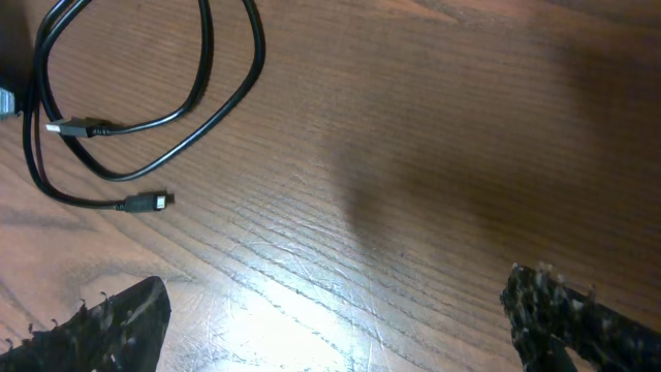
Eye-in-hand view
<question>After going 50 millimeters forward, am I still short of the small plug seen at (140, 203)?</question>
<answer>yes</answer>
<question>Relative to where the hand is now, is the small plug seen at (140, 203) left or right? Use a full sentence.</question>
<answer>In the photo, the small plug seen at (140, 203) is found to the left of the gripper.</answer>
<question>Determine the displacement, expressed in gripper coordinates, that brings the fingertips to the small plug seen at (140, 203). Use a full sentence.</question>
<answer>The fingertips will meet the small plug seen at (140, 203) after a gripper-frame move of 114 millimeters left, 23 millimeters down and 107 millimeters forward.</answer>
